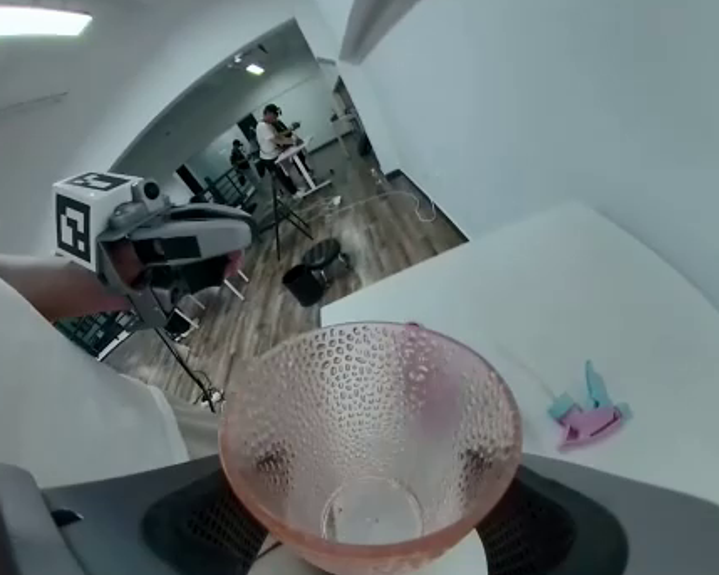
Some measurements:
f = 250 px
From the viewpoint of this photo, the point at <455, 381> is 8.0 centimetres away.
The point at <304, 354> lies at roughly 8.8 centimetres from the camera.
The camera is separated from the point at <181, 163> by 441.6 centimetres.
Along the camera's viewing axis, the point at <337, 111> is 470.6 centimetres out.
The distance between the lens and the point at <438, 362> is 8.5 centimetres.
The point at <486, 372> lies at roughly 7.0 centimetres from the camera.
